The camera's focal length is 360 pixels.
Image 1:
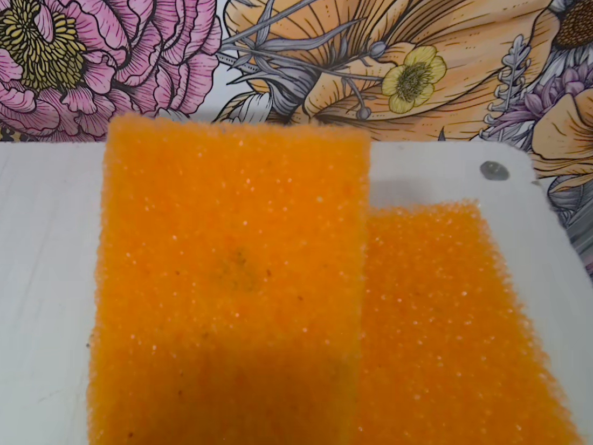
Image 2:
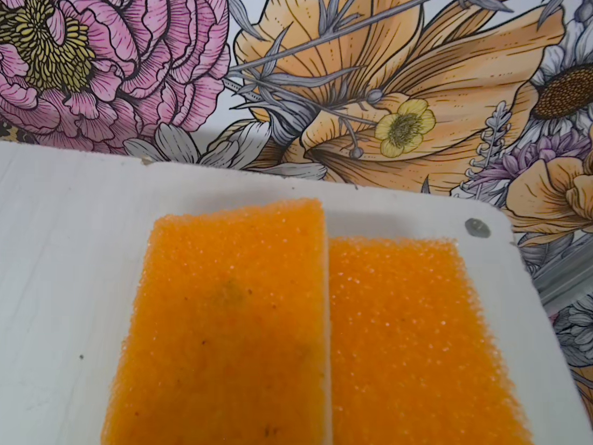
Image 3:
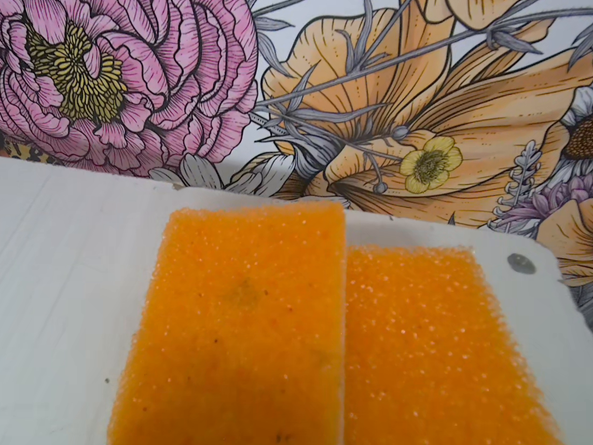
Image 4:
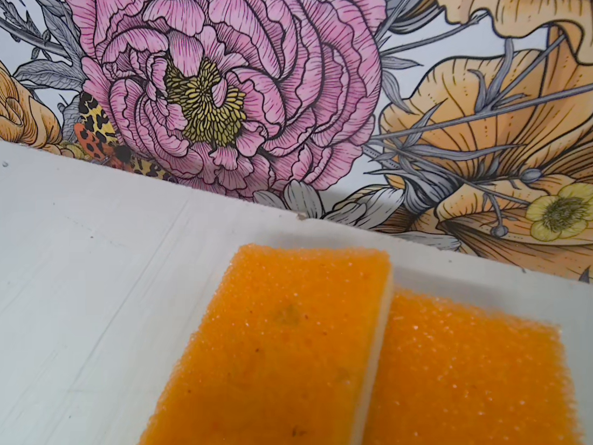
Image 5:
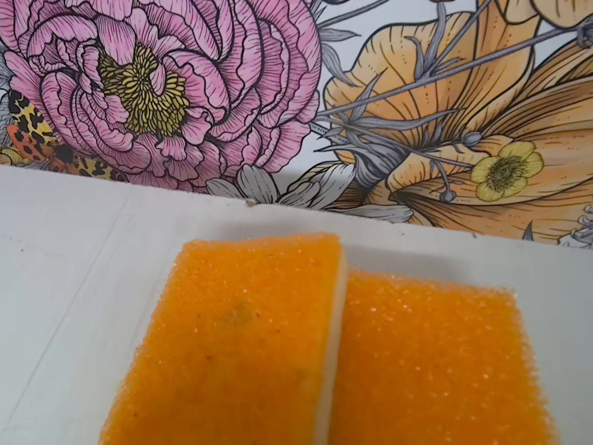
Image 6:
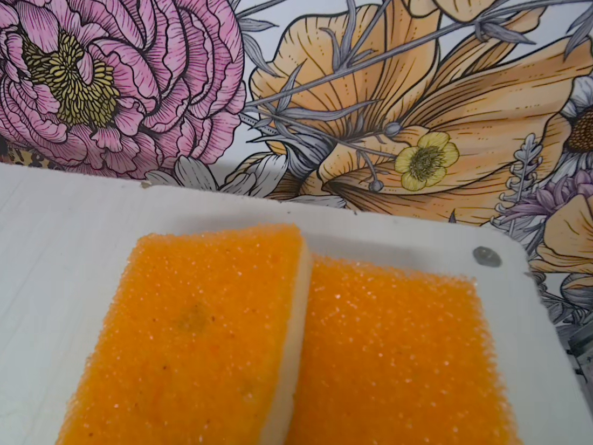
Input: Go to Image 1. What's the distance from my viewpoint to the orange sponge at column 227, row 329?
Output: About 73 mm
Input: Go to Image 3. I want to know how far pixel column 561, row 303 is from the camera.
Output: About 193 mm
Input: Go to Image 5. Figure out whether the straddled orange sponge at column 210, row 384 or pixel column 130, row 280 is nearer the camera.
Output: The straddled orange sponge at column 210, row 384
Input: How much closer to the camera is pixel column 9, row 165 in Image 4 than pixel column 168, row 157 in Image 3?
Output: 186 mm
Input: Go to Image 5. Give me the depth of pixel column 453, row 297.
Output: About 156 mm
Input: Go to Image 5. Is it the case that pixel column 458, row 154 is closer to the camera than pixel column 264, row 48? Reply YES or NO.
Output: NO
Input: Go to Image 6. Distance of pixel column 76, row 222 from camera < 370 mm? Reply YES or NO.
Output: YES
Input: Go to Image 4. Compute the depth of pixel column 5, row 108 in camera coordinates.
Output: About 467 mm
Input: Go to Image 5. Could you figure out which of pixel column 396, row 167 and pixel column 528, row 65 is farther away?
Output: Pixel column 396, row 167
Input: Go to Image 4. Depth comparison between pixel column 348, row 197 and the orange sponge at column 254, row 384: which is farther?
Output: Pixel column 348, row 197
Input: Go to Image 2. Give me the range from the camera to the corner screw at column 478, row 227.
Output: About 213 mm
